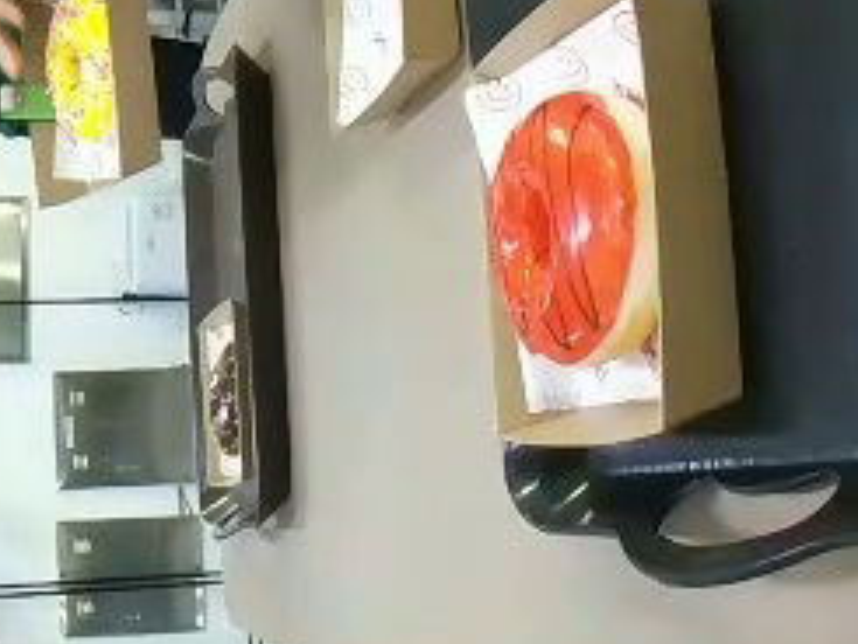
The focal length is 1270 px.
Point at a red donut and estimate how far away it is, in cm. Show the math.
Pixel: (572, 183)
Opposite edges: (565, 92), (579, 361)
Span in pixels = sqrt((579 - 565)^2 + (361 - 92)^2) = 269 px
Actual span ≈ 8.8 cm
Distance from the camera = focal length * actual span / span in pixels = 1270 * 8.8 / 269 = 41.5 cm
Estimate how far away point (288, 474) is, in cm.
95.8
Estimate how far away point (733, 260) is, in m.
0.36
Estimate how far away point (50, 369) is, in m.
4.38
